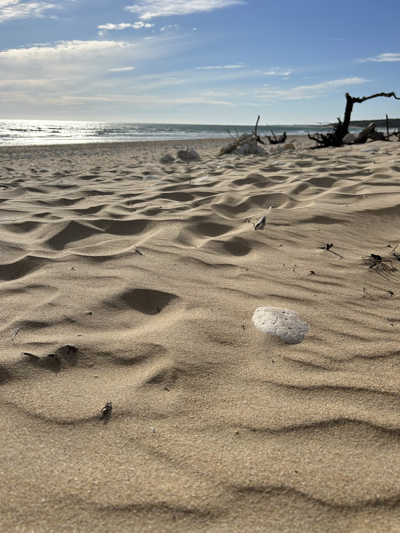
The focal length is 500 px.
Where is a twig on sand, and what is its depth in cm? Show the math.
Pixel: (377, 261)
Endpoints: (362, 258), (392, 265)
Size in pixels = sqrt((392 - 362)**2 + (265 - 258)**2) = 31 px
Real size ~ 8.0 cm
Depth = focal length * real size / size in pixels = 500 * 8.0 / 31 = 129.0 cm
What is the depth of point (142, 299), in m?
1.106
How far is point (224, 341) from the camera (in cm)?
97.2
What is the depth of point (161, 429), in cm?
79.8
